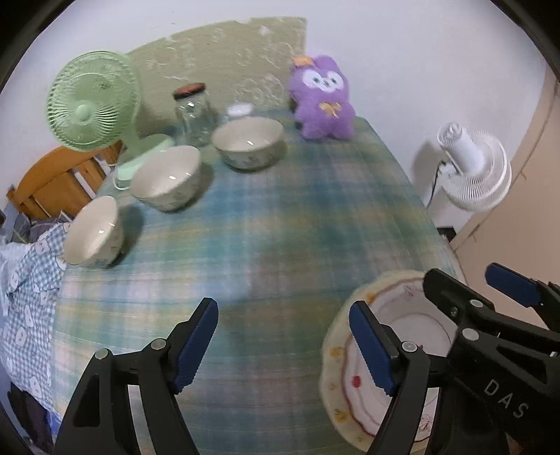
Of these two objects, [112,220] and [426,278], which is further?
[112,220]

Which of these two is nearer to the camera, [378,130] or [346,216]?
[346,216]

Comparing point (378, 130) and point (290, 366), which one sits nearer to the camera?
point (290, 366)

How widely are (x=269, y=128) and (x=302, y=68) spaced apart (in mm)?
188

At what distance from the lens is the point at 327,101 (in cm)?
36.5

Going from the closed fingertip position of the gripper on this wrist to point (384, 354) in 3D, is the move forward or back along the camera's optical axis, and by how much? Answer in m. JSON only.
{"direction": "back", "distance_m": 0.062}

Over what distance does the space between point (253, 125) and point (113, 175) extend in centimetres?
38.0

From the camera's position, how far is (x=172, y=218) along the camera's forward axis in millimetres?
316

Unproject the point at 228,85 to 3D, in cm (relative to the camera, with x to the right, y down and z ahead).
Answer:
(-13.4, -39.4, 41.8)

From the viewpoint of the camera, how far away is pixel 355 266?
26.6 centimetres

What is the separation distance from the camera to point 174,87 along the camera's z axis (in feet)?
1.28

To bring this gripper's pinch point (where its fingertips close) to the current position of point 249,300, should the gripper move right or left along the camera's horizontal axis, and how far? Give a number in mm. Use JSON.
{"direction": "left", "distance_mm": 38}

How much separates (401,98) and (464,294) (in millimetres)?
635

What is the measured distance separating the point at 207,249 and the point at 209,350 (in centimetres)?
13.6

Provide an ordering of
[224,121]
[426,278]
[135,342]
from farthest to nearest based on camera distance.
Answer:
1. [224,121]
2. [135,342]
3. [426,278]

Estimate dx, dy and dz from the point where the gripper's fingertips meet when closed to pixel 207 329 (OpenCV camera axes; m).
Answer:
(-0.036, 0.007, -0.036)

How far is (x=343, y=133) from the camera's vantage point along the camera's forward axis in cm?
40.8

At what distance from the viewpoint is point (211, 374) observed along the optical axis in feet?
0.65

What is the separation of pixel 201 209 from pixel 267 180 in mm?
121

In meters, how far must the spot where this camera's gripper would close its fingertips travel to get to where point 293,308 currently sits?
0.12

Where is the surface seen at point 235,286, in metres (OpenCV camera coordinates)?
(-0.057, 0.052, 0.256)

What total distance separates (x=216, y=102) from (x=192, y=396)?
1.999 feet

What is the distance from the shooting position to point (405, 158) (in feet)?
2.11

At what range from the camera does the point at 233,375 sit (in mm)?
199

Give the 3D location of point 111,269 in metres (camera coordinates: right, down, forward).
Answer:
(-0.277, 0.041, 0.266)

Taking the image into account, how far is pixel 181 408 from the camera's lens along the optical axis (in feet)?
0.56

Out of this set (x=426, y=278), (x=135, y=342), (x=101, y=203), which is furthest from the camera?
(x=101, y=203)
